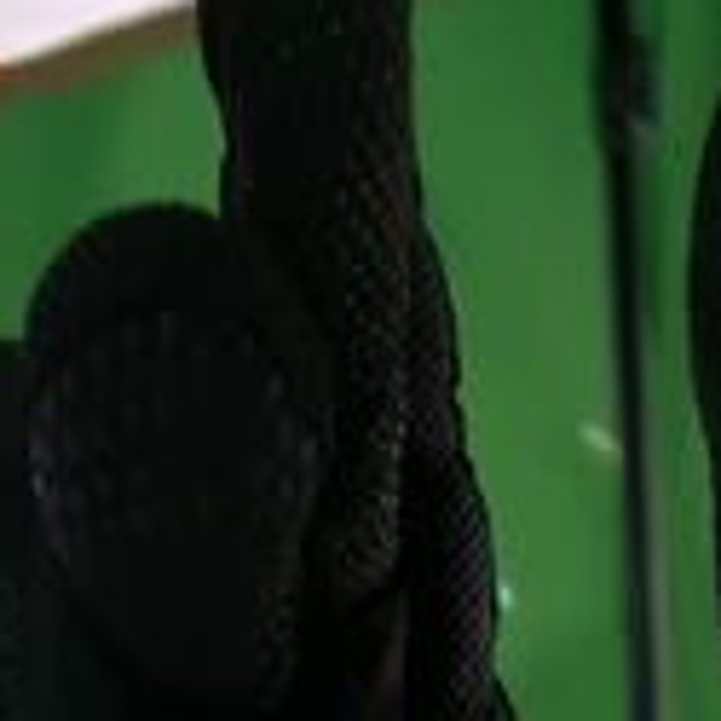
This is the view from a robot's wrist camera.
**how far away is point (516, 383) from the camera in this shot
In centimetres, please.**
128.9

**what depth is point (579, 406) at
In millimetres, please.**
1322

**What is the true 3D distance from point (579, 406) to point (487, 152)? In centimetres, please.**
32.9

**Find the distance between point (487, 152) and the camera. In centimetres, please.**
126.1

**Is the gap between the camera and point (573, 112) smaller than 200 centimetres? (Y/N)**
Y.

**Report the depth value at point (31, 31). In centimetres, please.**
29.5

